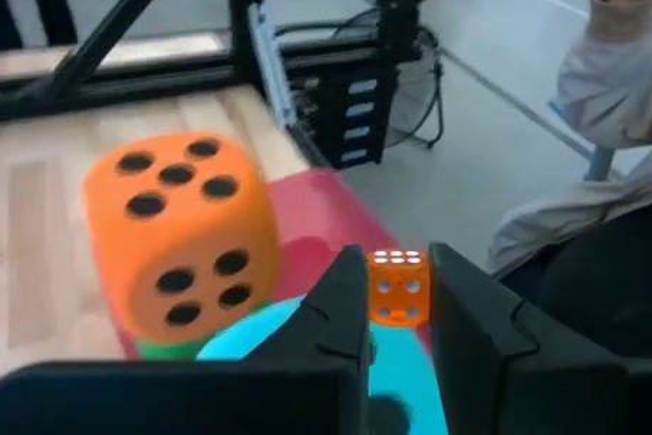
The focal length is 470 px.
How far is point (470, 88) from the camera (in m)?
2.442
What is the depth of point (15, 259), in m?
0.365
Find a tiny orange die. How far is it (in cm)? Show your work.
Pixel: (398, 287)
Endpoints: (399, 250), (401, 327)
Apparent span = sqrt((401 - 399)^2 + (327 - 250)^2) = 77 px
Actual span ≈ 1.6 cm
Distance from the camera = focal length * actual span / apparent span = 470 * 1.6 / 77 = 9.8 cm
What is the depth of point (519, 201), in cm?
175.5
